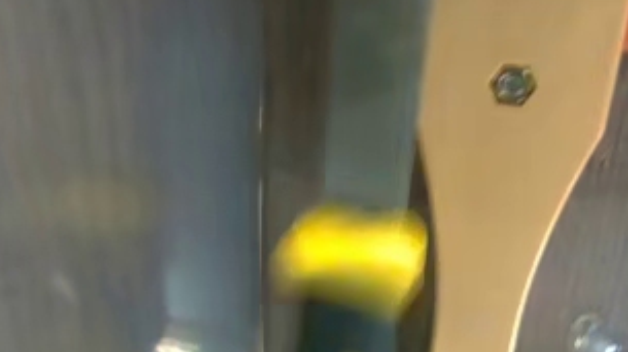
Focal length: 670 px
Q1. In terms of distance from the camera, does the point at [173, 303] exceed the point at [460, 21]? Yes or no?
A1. yes

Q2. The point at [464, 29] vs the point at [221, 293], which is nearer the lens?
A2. The nearer one is the point at [464, 29].

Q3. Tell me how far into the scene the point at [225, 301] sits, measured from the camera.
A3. The depth is 0.18 m.

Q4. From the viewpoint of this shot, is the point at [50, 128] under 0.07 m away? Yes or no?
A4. no

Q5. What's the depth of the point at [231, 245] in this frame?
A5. It's about 0.17 m away.

